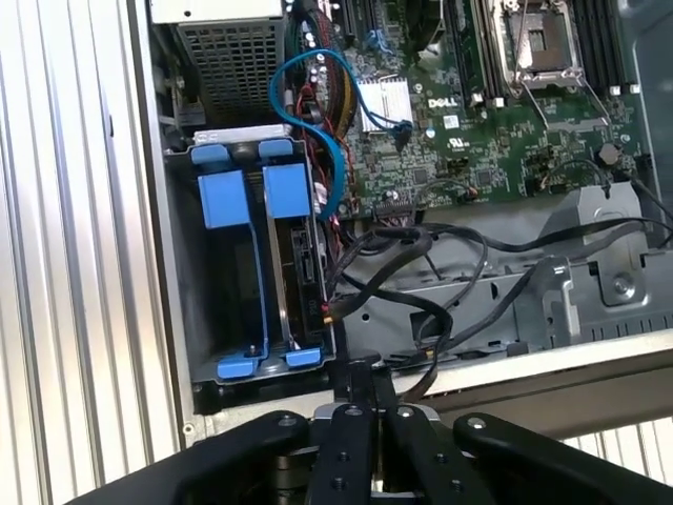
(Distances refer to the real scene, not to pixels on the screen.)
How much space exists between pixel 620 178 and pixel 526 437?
378mm

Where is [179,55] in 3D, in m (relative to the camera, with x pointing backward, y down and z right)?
(-0.223, -0.109, -0.084)

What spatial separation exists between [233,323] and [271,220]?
0.154 meters

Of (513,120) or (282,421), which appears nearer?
(282,421)

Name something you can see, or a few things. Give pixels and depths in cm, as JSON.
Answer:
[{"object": "green circuit board", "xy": [464, 167], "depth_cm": 36.6}]

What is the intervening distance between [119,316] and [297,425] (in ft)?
0.952

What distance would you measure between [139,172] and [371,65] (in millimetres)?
219

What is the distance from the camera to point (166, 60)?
0.721ft

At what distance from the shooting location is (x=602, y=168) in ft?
1.250

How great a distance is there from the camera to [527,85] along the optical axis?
0.371 metres

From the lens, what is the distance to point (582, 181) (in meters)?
0.378

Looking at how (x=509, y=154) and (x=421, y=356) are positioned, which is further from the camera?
(x=509, y=154)

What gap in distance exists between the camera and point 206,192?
20.1 centimetres

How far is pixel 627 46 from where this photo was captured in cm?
38.6

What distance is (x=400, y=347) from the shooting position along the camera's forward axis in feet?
0.870

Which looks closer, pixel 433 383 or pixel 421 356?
pixel 433 383

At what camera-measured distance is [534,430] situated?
203 millimetres

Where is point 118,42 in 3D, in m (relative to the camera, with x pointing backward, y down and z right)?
(-0.358, -0.187, -0.189)
